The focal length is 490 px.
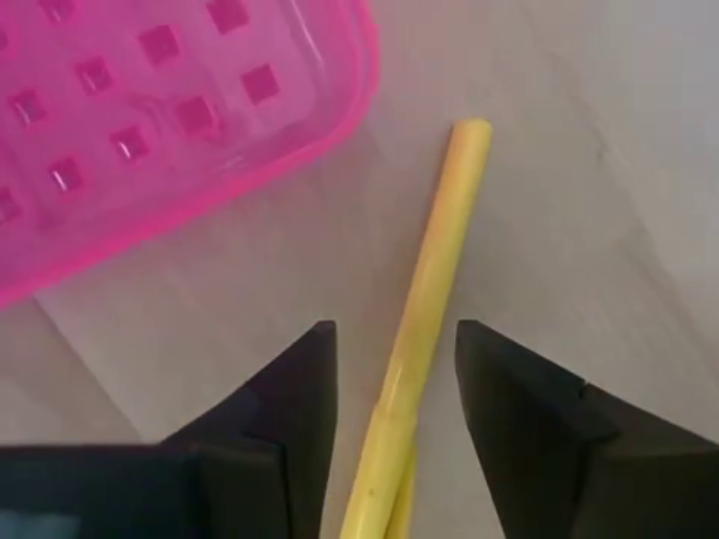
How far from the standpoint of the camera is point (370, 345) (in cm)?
12.6

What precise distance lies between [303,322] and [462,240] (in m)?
0.04

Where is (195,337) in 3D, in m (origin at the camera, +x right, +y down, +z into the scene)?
(-0.042, 0.017, 0.123)

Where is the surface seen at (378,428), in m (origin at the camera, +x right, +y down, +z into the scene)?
(0.005, 0.041, 0.125)

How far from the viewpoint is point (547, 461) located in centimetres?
6.9

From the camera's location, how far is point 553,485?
0.07 m

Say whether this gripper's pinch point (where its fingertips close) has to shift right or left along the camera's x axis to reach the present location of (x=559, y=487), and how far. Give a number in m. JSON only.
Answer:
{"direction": "right", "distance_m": 0.019}

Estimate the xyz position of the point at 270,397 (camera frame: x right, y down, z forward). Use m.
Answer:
(-0.013, 0.018, 0.070)

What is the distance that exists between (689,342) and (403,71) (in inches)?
4.13

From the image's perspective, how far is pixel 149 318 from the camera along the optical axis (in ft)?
0.40

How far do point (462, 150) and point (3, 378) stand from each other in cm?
12.9

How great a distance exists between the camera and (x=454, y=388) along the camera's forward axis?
0.13 meters

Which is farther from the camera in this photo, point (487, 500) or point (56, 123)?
point (487, 500)

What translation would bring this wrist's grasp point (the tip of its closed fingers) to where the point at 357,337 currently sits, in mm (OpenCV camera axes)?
(-8, 0, 16)

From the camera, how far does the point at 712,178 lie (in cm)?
12.7

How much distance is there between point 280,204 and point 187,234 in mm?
24

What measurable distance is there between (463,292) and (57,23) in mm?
116

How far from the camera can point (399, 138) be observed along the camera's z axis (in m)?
0.12

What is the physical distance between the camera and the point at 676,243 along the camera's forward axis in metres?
0.13

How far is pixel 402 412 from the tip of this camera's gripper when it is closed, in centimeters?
2.4

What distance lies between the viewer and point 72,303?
119mm

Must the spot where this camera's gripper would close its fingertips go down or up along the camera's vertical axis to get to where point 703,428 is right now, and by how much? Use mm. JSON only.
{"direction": "down", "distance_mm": 27}

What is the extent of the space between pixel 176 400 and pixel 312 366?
0.194 ft
